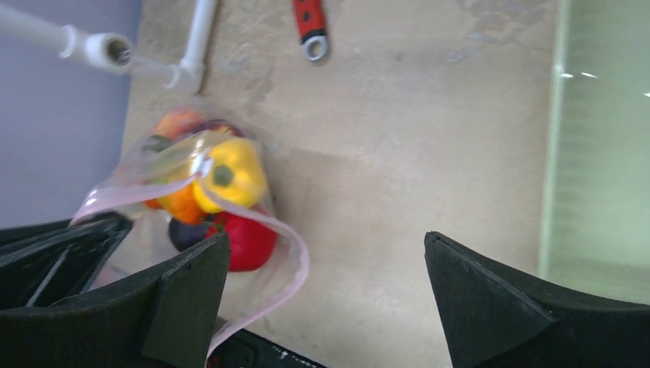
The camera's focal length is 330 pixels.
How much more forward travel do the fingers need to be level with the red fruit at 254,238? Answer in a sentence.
That'd be 12.0 centimetres.
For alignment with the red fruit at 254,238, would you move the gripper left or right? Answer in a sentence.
That's left.
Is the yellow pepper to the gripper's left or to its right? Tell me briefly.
Left!
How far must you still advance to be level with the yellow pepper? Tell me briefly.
Looks like 13.8 centimetres.
